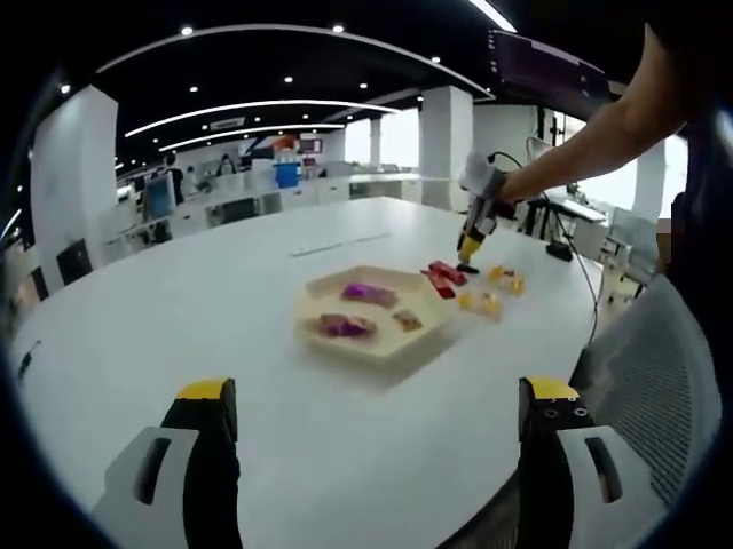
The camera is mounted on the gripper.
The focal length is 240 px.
viewer distance to the point at x=206, y=227	190.9 cm
the point at x=424, y=208 vs the red bars at x=446, y=272 nearer camera	The red bars at x=446, y=272
the point at x=549, y=315 camera range	33.5 cm
range offset the point at x=466, y=241 behind the point at x=503, y=358	17.3 cm
the point at x=235, y=204 observed depth	261.9 cm
